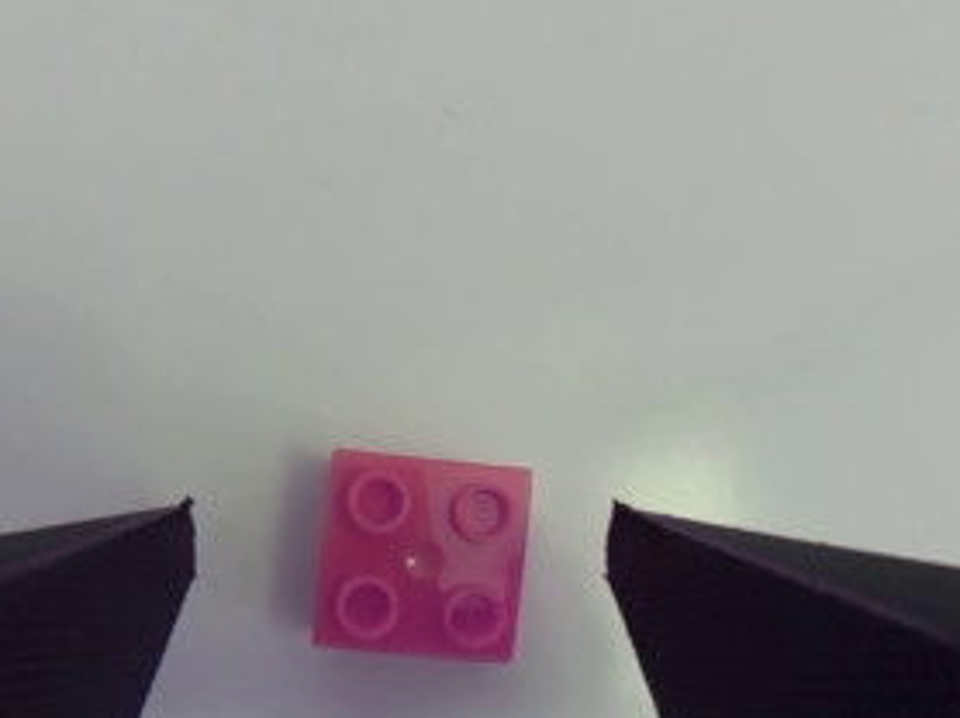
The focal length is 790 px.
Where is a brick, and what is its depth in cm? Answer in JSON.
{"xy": [426, 560], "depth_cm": 11.4}
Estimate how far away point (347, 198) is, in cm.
15.0
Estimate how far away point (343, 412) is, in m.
0.139
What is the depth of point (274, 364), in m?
0.141
